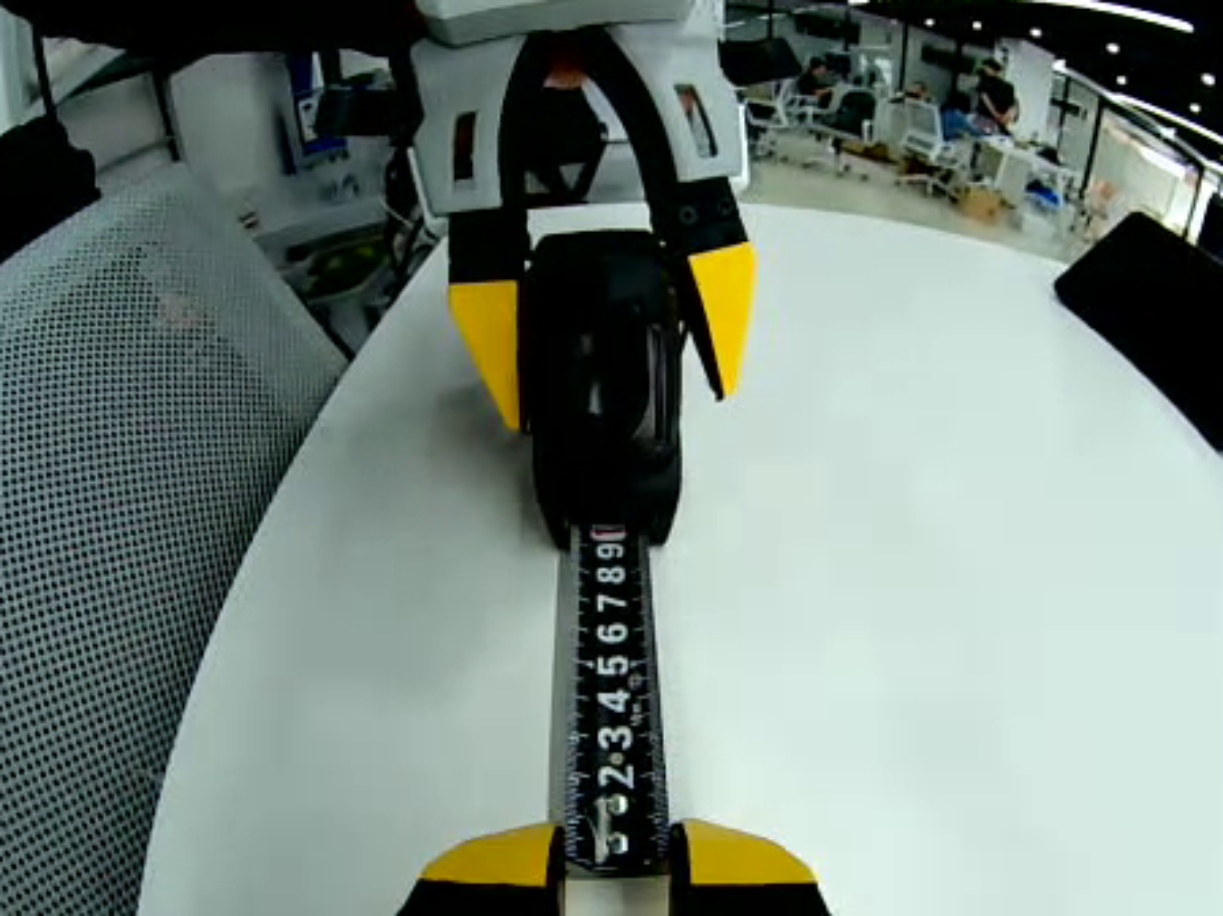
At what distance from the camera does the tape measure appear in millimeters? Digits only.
130
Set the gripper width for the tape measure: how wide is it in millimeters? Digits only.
23
